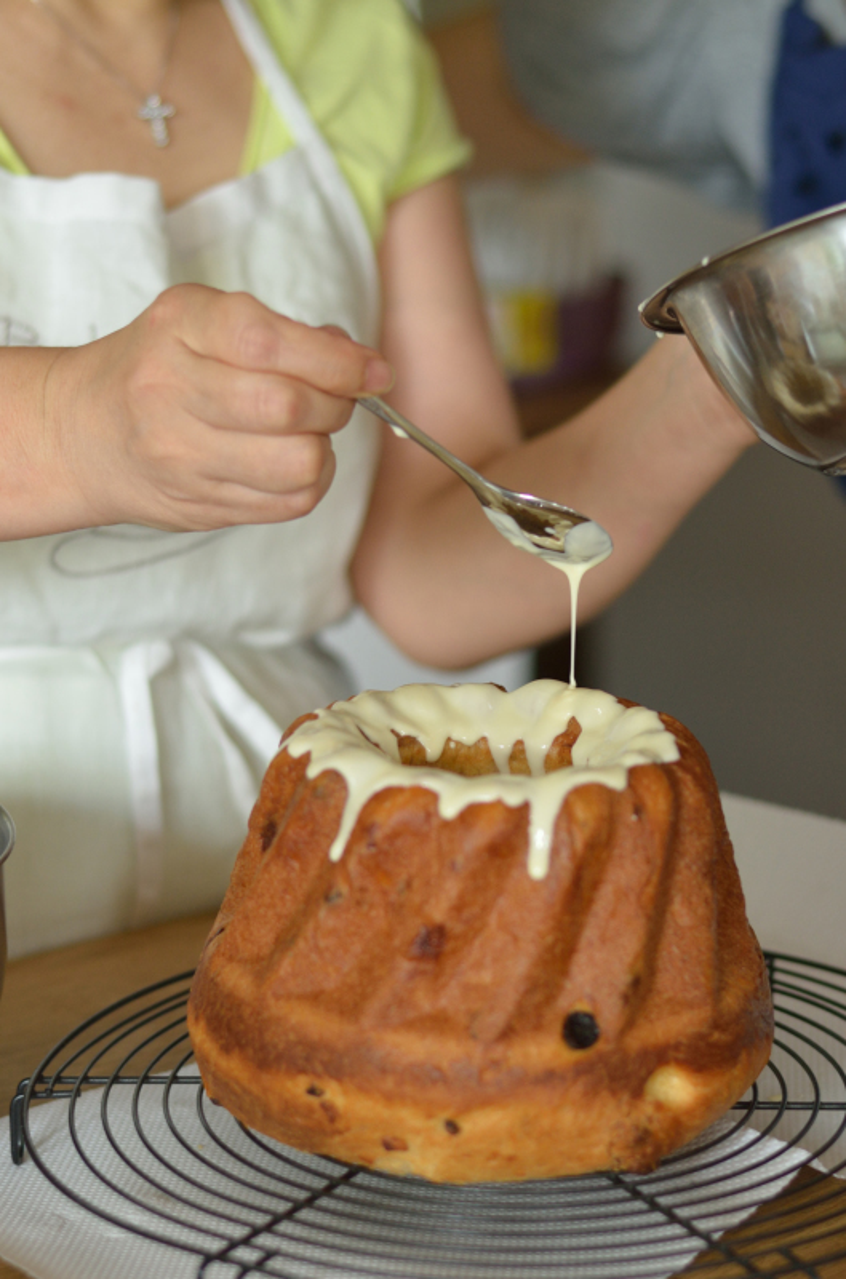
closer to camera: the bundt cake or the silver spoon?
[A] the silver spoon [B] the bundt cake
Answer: B
